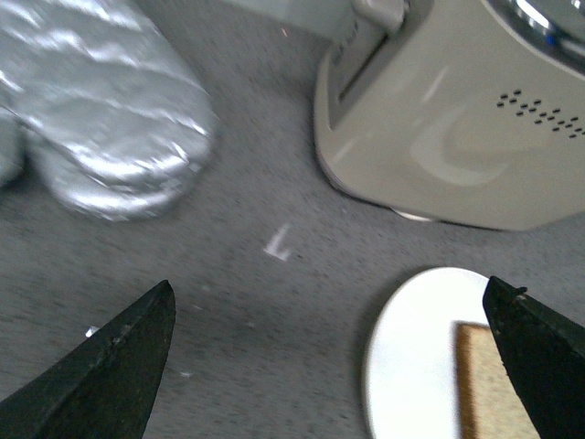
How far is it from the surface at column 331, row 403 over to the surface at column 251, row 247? approx. 11.9 centimetres
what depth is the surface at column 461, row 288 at approx. 30.7 centimetres
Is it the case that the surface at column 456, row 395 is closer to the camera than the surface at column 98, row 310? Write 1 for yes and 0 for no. 0
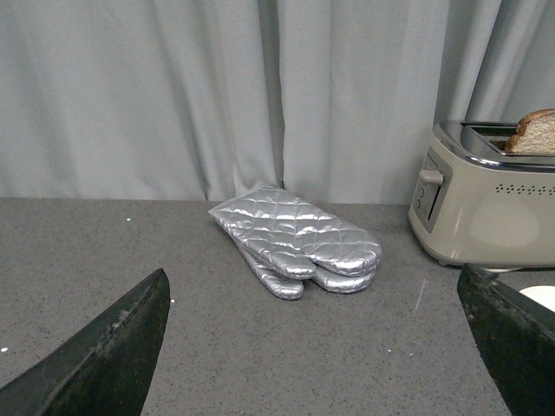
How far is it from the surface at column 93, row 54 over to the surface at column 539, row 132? approx. 66.0 centimetres
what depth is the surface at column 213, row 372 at approx. 37.9 centimetres
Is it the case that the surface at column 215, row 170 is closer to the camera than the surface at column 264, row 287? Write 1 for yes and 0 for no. 0
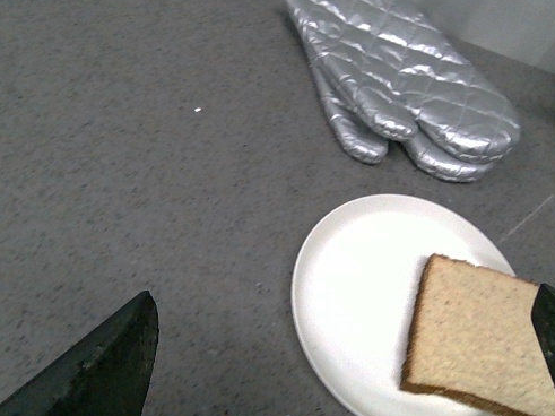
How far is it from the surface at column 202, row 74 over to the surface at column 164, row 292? approx. 22.8 centimetres
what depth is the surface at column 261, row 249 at approx. 34.7 centimetres
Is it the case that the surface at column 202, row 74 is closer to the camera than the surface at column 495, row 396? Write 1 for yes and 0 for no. 0
